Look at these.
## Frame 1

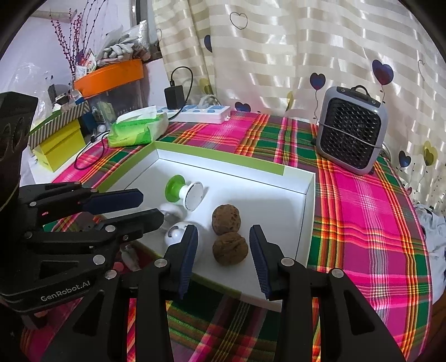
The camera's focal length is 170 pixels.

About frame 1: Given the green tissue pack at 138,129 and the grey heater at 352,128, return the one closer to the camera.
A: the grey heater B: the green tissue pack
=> A
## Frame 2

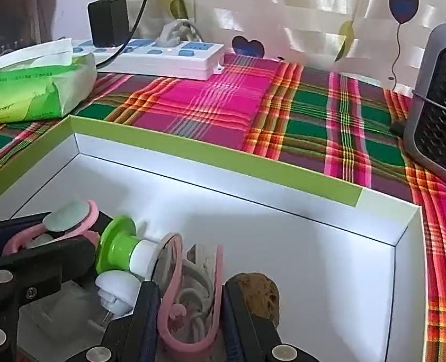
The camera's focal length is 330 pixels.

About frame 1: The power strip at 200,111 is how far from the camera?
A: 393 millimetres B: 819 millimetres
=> A
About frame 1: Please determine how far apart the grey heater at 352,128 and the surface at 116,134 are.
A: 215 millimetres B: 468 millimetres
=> B
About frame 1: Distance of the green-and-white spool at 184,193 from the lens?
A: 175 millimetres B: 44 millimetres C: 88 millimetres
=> A
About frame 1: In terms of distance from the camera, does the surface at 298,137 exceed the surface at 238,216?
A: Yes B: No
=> A
